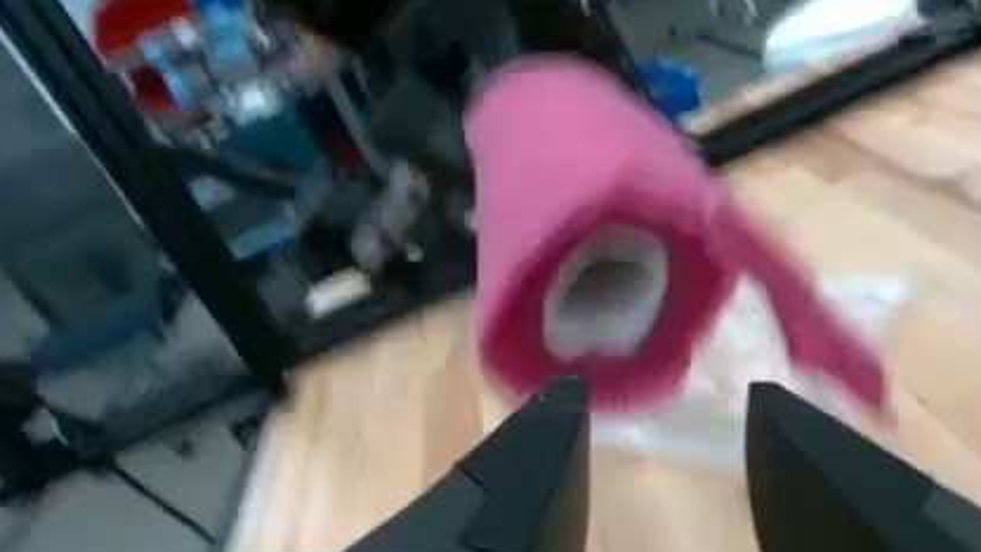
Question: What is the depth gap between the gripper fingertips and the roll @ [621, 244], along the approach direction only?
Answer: 0.8in.

